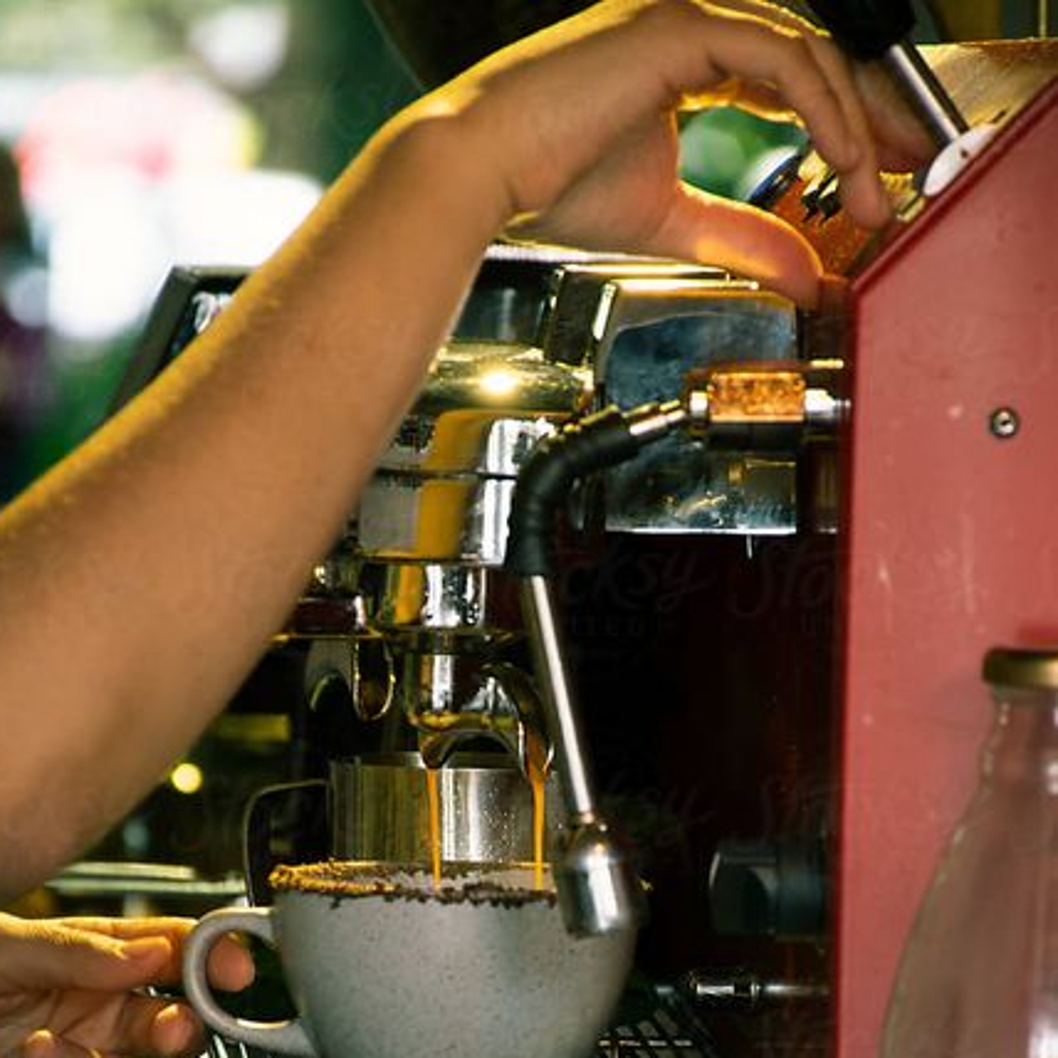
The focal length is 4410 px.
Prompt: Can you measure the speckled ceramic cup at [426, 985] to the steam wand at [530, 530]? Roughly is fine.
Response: ~14 cm

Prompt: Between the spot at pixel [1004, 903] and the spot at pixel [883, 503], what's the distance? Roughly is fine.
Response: ~12 cm

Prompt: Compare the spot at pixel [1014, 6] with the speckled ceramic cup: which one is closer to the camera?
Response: The speckled ceramic cup

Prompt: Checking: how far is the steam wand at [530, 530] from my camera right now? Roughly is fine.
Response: ~116 cm

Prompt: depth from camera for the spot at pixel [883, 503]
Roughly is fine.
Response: ~118 cm

